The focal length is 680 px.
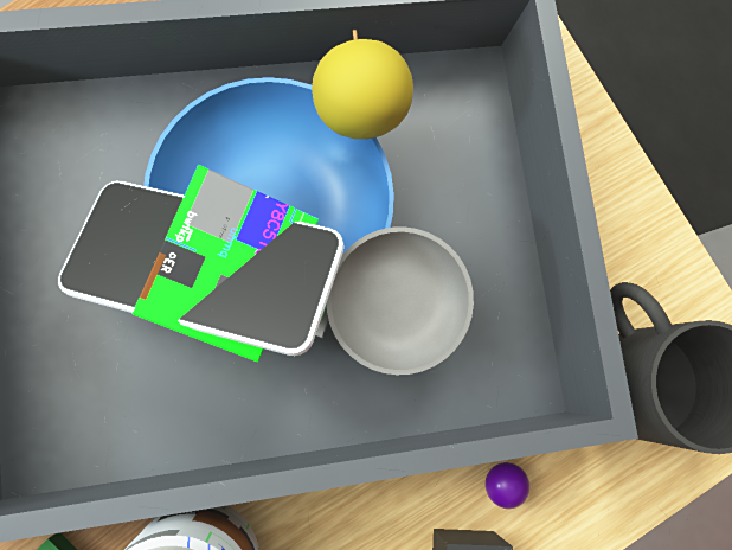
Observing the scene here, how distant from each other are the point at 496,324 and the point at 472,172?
0.11m

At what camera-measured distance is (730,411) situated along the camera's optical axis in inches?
17.36

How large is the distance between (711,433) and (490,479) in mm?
145

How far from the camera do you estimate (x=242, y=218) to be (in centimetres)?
39.0

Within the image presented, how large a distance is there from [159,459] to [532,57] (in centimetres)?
36.3

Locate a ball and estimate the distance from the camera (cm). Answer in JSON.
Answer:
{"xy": [507, 485], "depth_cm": 43.8}

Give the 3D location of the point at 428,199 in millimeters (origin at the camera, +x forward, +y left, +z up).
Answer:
(486, -45, 54)

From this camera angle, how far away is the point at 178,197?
413mm

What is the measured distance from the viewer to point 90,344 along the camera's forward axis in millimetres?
449

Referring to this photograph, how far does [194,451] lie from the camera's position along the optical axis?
1.464 ft

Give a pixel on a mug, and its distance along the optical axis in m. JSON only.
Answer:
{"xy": [693, 379], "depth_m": 0.487}

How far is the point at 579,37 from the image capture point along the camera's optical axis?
85.1cm

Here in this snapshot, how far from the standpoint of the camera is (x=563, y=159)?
0.43m

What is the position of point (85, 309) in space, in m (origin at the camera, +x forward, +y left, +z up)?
(0.452, 0.186, -0.023)

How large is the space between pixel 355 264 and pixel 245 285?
2.87 inches

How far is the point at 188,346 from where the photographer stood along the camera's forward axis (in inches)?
17.92
